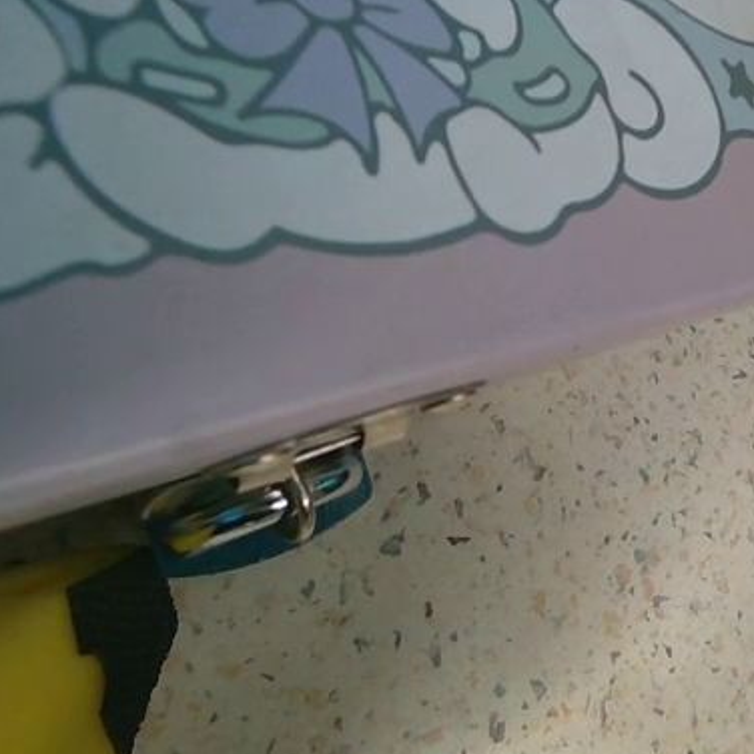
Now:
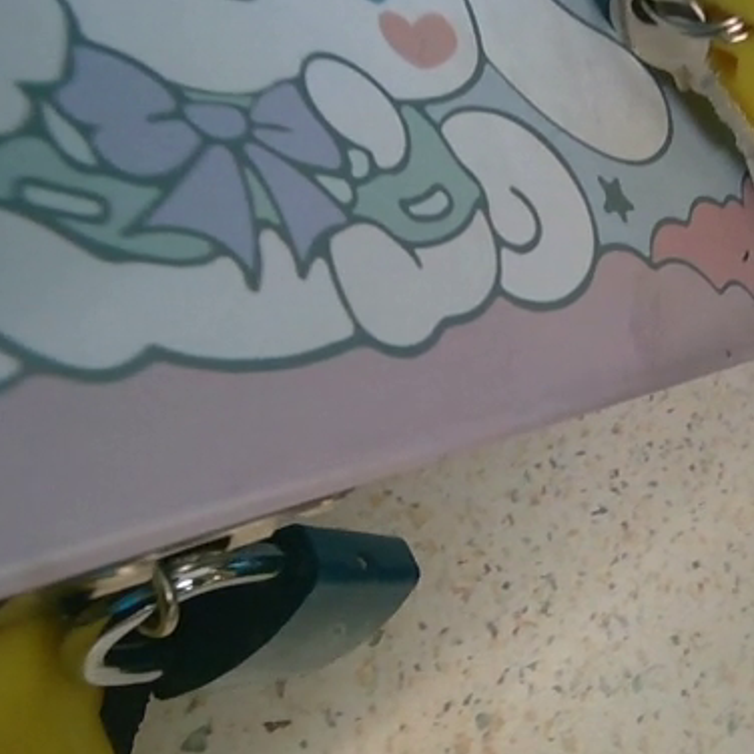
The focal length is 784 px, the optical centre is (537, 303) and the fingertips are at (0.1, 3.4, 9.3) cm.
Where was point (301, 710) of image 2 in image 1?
[478, 530]
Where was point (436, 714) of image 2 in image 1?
[597, 546]
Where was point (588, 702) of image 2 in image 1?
[737, 550]
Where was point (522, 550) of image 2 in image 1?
[668, 406]
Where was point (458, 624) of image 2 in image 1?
[612, 468]
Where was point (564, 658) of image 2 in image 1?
[712, 508]
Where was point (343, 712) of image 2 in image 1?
[515, 536]
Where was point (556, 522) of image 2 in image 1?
[699, 382]
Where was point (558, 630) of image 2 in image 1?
[706, 482]
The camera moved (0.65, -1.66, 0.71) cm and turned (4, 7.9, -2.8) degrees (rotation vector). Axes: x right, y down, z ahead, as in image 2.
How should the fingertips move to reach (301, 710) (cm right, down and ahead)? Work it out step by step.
In image 1: (478, 530)
Lens distortion: small
With the camera's turn undone = (478, 530) rotated by (-4, -7.9, 2.8) degrees = (352, 590)
Parallax in y = 590 − 710 = -120 px
Pixels from centre = 590 − 303 = 287 px
Depth = (focal length × move down − pixels from centre × move ahead) / parallax = (784 × (-1.66) − 287 × 0.71) / (-120) = (-1301.44 − 203.77) / (-120) = -1505.21 / (-120) = 12.5 cm
Right of the camera = (x − centre x) × depth / focal length = (301 − 537) × 12.5 / 784 = -3.8 cm
Down from the camera = (y − centre y) × depth / focal length = (710 − 303) × 12.5 / 784 = 6.5 cm
Offset = (right, down, depth) − fingertips = (-3.8, 6.5, 12.5) − (0.1, 3.4, 9.3) = (-3.9, 3.1, 3.2) cm
Is that point where the fingertips would close? no
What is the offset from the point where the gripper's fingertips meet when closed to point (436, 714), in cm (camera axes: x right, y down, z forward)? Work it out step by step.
In image 1: (597, 546)
Lens distortion: small
With the camera's turn undone = (597, 546) rotated by (-4, -7.9, 2.8) degrees = (475, 608)
Parallax in y = 608 − 714 = -106 px
Pixels from centre = 608 − 303 = 305 px
Depth = (focal length × move down − pixels from centre × move ahead) / parallax = (784 × (-1.66) − 305 × 0.71) / (-106) = (-1301.44 − 216.55) / (-106) = -1517.99 / (-106) = 14.3 cm
Right of the camera = (x − centre x) × depth / focal length = (436 − 537) × 14.3 / 784 = -1.8 cm
Down from the camera = (y − centre y) × depth / focal length = (714 − 303) × 14.3 / 784 = 7.5 cm
Offset = (right, down, depth) − fingertips = (-1.8, 7.5, 14.3) − (0.1, 3.4, 9.3) = (-1.9, 4.1, 5.0) cm
Is that point where the fingertips would close? no
